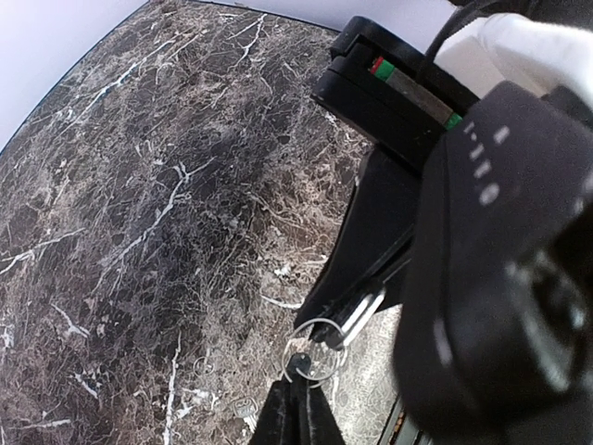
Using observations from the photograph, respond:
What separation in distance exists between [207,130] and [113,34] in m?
0.377

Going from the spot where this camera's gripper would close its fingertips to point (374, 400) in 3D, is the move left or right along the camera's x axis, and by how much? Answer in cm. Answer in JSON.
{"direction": "right", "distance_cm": 8.8}

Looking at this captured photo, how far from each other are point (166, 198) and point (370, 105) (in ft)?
1.113

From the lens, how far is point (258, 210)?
0.371 metres

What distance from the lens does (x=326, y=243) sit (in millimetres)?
360

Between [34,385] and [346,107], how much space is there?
440mm

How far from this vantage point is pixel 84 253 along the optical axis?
1.106 ft

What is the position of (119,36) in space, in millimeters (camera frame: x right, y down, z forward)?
(-346, -381, 506)

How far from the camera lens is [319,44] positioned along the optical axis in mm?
502

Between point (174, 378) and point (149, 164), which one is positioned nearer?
point (174, 378)

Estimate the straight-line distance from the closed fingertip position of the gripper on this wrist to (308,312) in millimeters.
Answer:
31

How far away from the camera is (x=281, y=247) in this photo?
355mm

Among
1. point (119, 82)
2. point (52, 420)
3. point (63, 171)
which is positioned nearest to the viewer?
point (52, 420)

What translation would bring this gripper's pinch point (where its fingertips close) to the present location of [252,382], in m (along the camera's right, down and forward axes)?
(-0.040, 0.108, 0.204)

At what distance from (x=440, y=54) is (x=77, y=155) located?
47.8cm

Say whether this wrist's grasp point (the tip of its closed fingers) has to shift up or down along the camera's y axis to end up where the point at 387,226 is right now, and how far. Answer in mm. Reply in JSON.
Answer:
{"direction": "up", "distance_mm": 53}

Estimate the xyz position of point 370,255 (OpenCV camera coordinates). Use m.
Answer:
(0.024, 0.009, 0.093)

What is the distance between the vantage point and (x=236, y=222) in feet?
1.195

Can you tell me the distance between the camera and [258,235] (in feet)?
1.178

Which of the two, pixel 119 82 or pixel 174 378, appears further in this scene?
pixel 119 82

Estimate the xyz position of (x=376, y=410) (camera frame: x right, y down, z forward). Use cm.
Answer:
(9.3, 19.7, 28.9)

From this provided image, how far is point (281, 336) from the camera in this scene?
317 mm

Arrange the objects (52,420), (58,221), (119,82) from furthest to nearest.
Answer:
1. (119,82)
2. (58,221)
3. (52,420)

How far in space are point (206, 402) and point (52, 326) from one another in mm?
211

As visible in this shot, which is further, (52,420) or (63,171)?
(63,171)

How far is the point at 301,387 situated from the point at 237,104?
1.385 ft

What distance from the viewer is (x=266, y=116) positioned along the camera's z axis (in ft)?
1.402
